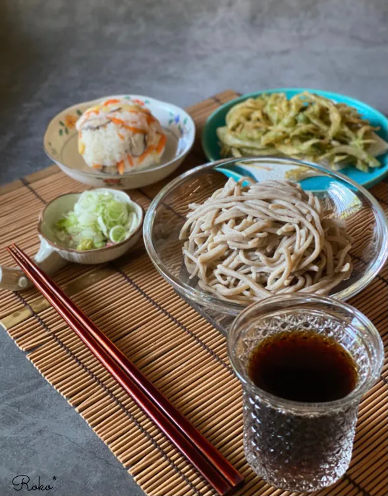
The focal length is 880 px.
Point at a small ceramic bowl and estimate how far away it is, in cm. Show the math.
Pixel: (128, 180)
Edge pixels: (45, 149), (194, 138)
Size in pixels = √((194 − 45)² + (149 − 138)²) = 149 px
Real size ≈ 13.8 cm
Distance = focal length × real size ÷ size in pixels = 880 × 13.8 ÷ 149 = 81.5 cm
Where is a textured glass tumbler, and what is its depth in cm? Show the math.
Pixel: (294, 423)
Edge pixels: (295, 489), (309, 296)
Size in pixels = √((309 − 295)² + (489 − 296)²) = 194 px
Real size ≈ 11.9 cm
Distance = focal length × real size ÷ size in pixels = 880 × 11.9 ÷ 194 = 54.0 cm
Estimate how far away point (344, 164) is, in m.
0.790
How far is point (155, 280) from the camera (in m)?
0.688
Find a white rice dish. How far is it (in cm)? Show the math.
Pixel: (120, 137)
Edge pixels: (77, 130), (165, 143)
Size in pixels = √((165 − 77)² + (143 − 130)²) = 89 px
Real size ≈ 7.8 cm
Distance = focal length × real size ÷ size in pixels = 880 × 7.8 ÷ 89 = 77.1 cm
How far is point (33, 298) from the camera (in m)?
0.676
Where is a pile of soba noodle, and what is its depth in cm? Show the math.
Pixel: (264, 242)
Edge pixels: (180, 236), (348, 249)
Size in pixels = √((348 − 180)² + (249 − 236)²) = 169 px
Real size ≈ 12.0 cm
Distance = focal length × real size ÷ size in pixels = 880 × 12.0 ÷ 169 = 62.5 cm
